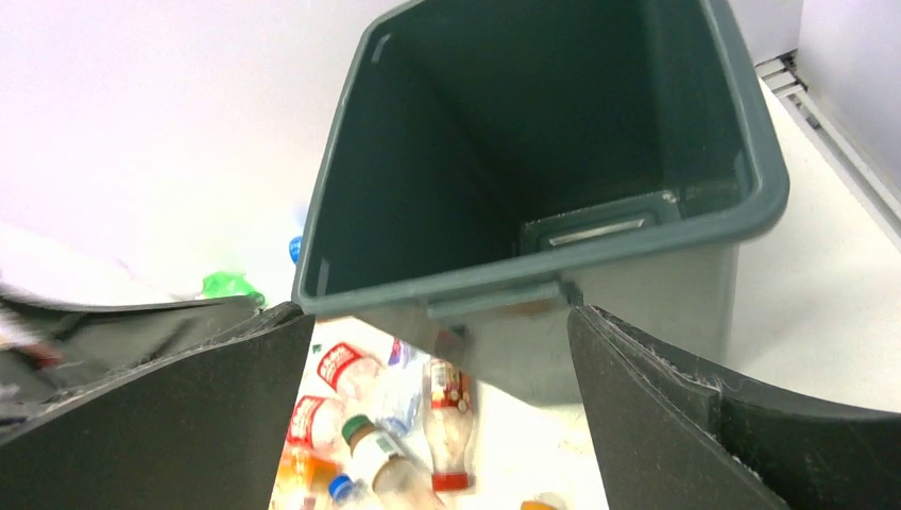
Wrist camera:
Input: In gripper-forward terms, how far away is the bottle at pixel (448, 417) from the tips?
Output: 115mm
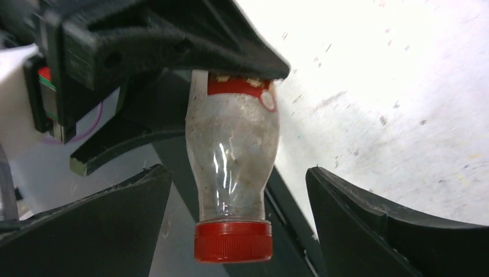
Input: In gripper-forward terms, how far away is the bottle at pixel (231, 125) from the tips?
Output: 11mm
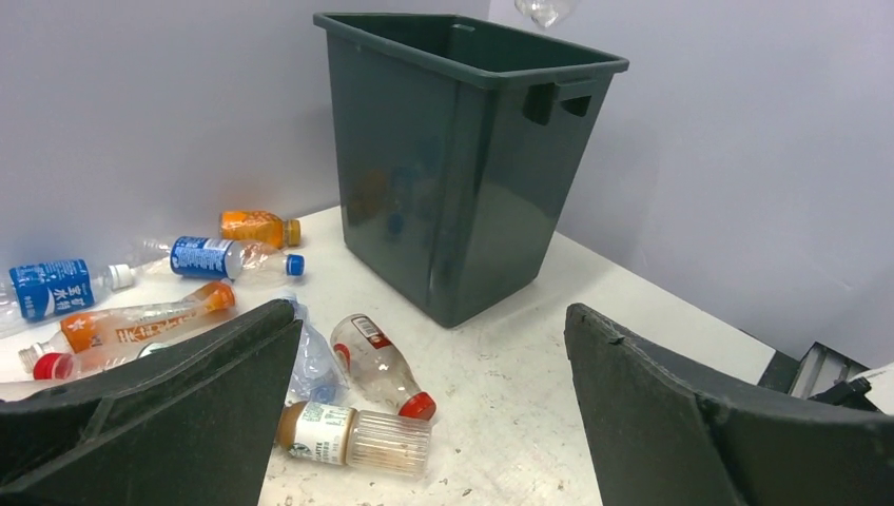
Input: In gripper-forward terms, how far away is the bin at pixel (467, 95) from the tips?
Output: 309mm
